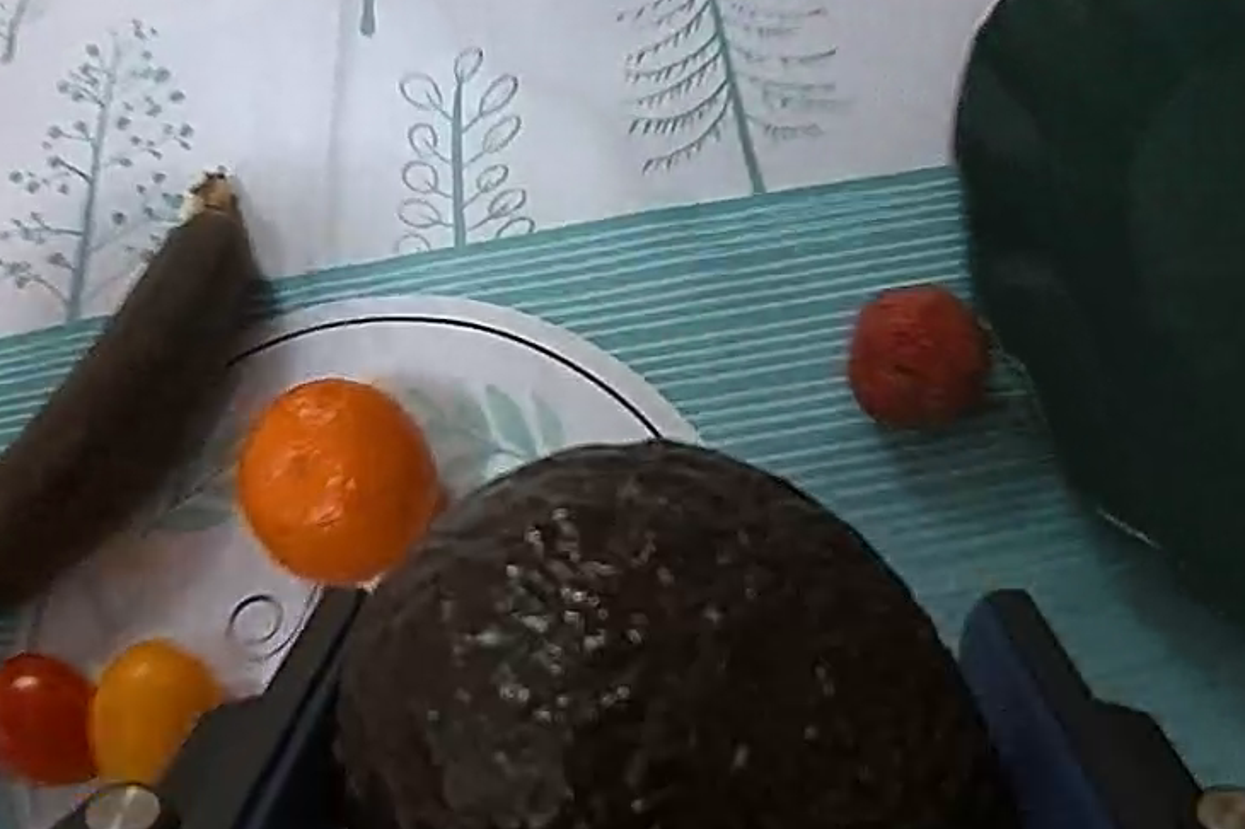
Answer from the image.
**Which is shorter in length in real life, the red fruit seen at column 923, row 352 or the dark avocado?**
red fruit

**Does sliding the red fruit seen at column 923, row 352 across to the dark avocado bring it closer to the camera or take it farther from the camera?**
closer

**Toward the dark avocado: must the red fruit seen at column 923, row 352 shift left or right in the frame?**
left

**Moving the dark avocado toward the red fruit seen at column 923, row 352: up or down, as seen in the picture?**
up

